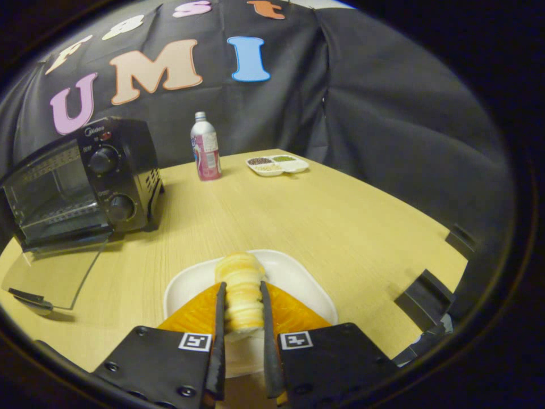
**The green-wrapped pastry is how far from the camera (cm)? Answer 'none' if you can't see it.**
none

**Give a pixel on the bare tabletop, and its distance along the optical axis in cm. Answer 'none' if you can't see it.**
(274, 210), 31.0 centimeters

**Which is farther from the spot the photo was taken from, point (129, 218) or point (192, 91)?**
point (192, 91)

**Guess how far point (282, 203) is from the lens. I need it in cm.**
33.1 centimeters

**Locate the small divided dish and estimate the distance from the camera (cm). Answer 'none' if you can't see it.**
(277, 165), 49.6 centimeters

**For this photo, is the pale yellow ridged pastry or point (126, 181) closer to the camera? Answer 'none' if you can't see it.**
the pale yellow ridged pastry

